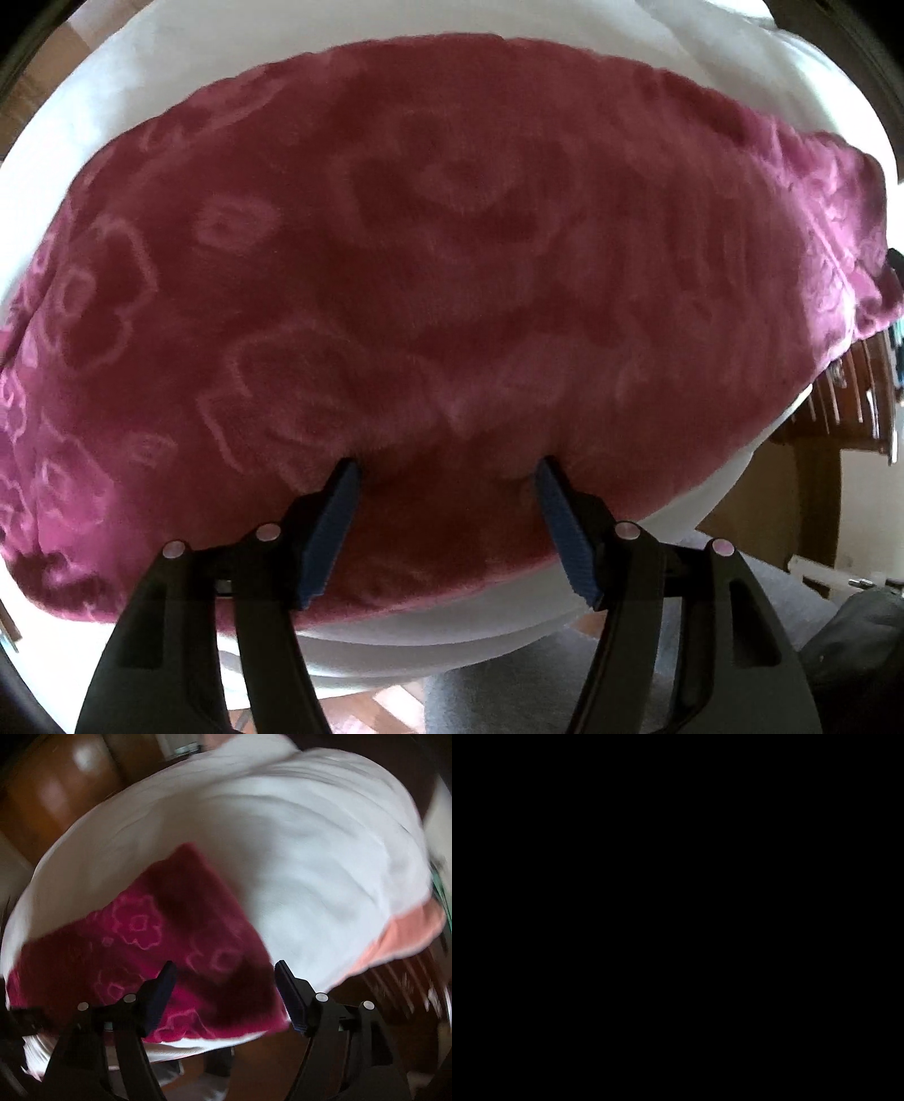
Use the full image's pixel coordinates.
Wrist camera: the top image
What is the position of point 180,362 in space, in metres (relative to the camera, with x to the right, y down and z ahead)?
(-0.100, -0.005, 0.103)

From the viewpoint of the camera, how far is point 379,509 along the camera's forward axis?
12.1cm

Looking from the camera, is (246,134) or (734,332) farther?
(734,332)

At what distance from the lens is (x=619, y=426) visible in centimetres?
13.3

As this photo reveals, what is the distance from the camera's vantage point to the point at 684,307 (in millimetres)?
131

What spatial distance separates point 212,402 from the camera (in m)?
0.106

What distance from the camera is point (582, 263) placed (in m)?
0.120

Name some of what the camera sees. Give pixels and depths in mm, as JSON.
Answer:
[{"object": "pants", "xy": [453, 294], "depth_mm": 116}]

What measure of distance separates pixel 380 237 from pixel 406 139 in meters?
0.038

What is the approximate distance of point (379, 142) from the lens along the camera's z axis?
0.333 ft

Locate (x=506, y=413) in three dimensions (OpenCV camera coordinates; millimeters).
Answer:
(21, 14, 125)

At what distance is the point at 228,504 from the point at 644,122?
24.4cm

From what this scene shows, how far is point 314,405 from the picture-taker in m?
0.112

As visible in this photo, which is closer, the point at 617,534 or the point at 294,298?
the point at 617,534

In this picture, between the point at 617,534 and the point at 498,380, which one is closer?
the point at 617,534

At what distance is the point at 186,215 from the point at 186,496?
10.8 centimetres

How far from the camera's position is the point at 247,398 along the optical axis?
0.108m

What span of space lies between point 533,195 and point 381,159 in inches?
2.18
